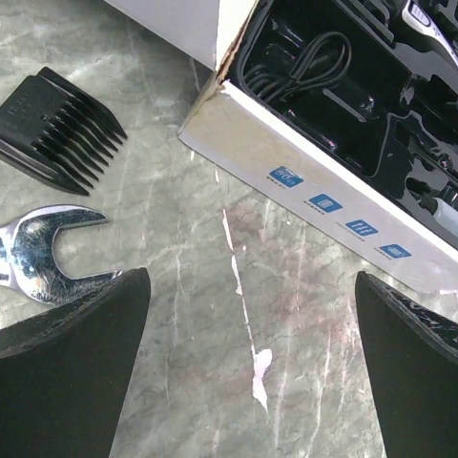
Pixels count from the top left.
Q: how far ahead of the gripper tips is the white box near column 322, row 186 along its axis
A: 8.1 cm
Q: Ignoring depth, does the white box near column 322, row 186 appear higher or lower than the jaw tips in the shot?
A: higher
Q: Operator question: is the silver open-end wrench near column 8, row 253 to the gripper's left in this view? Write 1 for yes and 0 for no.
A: 1
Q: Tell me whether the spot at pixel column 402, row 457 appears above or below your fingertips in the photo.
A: below
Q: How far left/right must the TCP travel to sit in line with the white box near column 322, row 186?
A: right: 3.5 cm
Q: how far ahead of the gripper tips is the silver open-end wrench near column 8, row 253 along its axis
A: 2.2 cm
